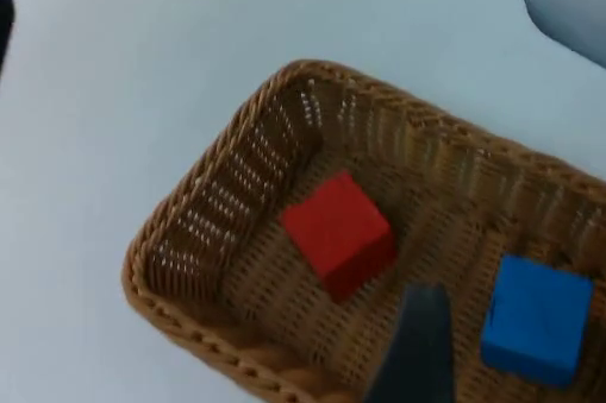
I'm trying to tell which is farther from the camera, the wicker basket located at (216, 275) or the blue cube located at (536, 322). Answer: the wicker basket
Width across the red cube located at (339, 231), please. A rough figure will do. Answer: 49 mm
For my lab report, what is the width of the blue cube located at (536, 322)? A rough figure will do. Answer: 48 mm
